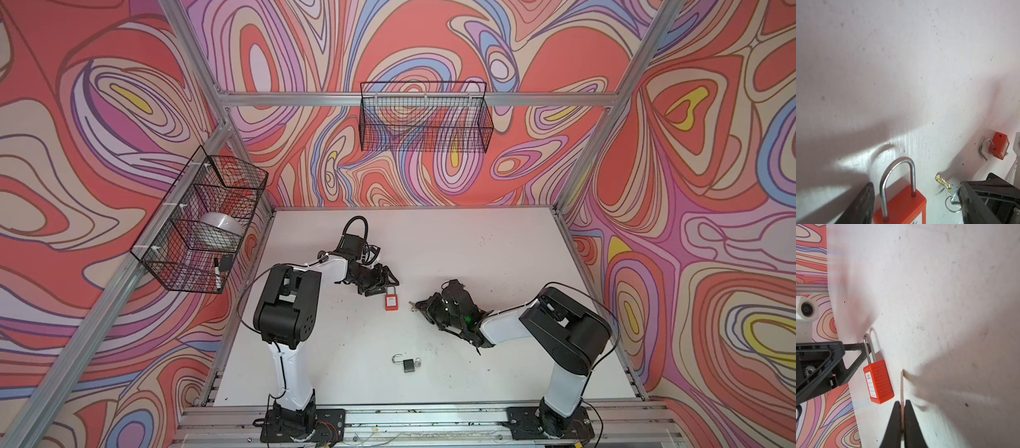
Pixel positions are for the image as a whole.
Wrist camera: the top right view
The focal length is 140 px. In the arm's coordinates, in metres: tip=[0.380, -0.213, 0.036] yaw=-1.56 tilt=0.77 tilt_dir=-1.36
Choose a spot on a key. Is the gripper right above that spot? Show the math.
Key: pixel (943, 181)
Spot straight below the gripper: (893, 172)
Offset right in the image ≈ 0.067 m
Offset up in the image ≈ -0.052 m
Image right, in the arm's axes = (cos(yaw), sin(yaw)) = (cos(-1.56), sin(-1.56)) = (0.011, -1.000)
Image up, in the arm's axes = (-sin(yaw), cos(yaw)) = (1.000, 0.011)
Move = offset right × image right + offset up × image up = 0.067 × (0.011, -1.000) + (-0.052) × (1.000, 0.011) = (-0.051, -0.068) m
Goal = tip + move = (0.380, -0.213) + (-0.051, -0.068) = (0.329, -0.281) m
Length of the move = √((-0.051)² + (-0.068)²) = 0.085 m
Lined up (within 0.02 m)? 0.085 ≥ 0.02, so no
